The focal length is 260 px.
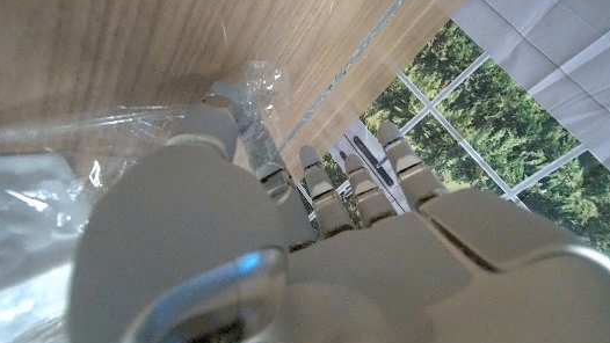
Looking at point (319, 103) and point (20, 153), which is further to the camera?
point (319, 103)

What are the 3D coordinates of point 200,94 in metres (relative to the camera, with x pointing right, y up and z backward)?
(-0.064, 0.043, -0.156)

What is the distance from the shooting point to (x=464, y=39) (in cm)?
44.7

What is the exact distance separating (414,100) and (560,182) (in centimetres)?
26.0

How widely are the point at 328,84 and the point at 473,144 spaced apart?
32.9cm

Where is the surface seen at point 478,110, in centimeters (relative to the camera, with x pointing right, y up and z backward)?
(30.6, 9.9, -45.4)

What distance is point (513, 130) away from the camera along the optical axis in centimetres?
43.3

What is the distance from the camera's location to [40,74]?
0.302ft

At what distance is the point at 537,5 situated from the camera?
0.397 m

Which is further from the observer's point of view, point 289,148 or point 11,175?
point 289,148

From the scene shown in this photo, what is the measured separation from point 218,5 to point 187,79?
0.041 meters

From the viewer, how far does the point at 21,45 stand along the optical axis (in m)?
0.082

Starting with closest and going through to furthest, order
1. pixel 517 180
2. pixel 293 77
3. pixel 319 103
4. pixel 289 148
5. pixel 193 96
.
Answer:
pixel 193 96
pixel 293 77
pixel 319 103
pixel 289 148
pixel 517 180

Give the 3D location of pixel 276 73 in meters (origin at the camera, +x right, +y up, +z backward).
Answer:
(-0.022, 0.069, -0.195)

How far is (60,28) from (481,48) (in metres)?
0.543

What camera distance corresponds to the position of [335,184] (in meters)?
0.602

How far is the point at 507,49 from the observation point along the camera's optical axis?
1.384 feet

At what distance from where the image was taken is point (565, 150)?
0.406 metres

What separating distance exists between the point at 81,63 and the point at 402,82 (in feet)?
1.663

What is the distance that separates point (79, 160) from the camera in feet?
0.425

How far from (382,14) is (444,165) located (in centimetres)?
33.3

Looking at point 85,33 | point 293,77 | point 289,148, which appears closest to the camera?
point 85,33

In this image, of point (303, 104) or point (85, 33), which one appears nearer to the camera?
point (85, 33)
